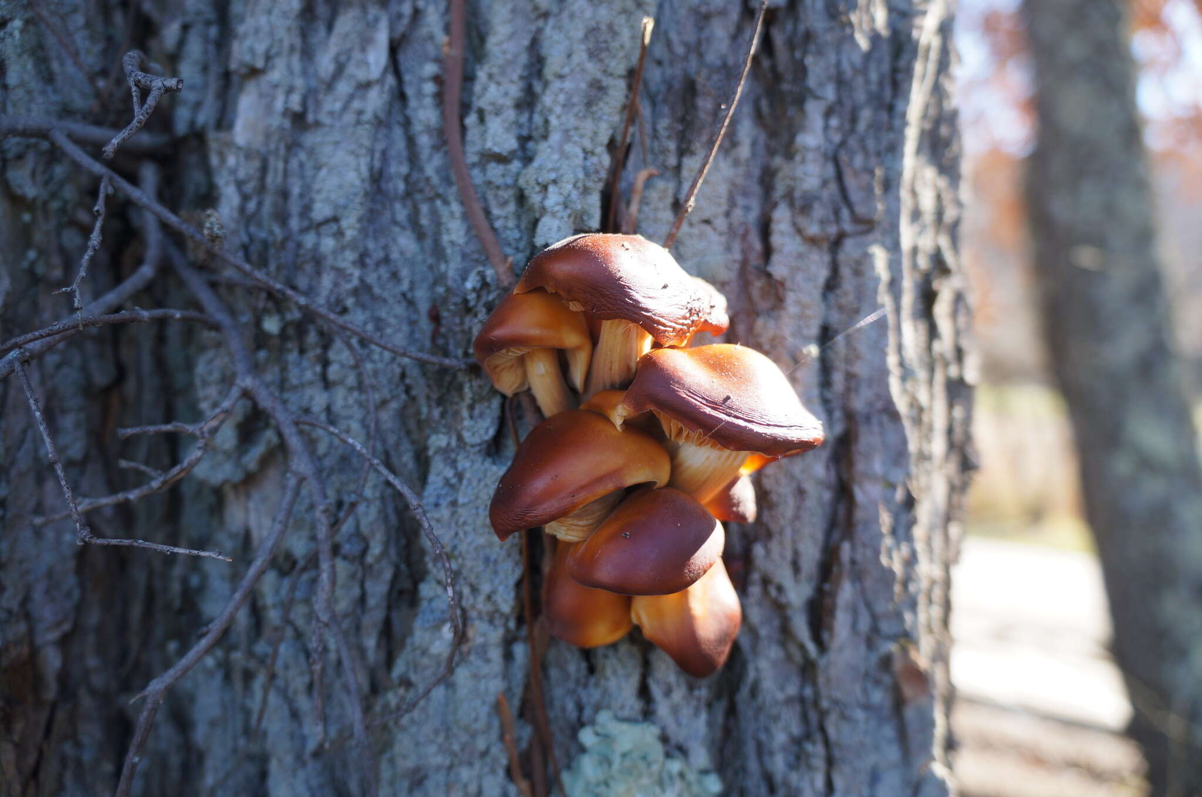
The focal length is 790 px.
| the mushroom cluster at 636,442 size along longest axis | 90 mm |
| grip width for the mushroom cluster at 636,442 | 63 mm |
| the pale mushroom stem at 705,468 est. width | 12 mm |
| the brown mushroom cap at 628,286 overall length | 39 mm |
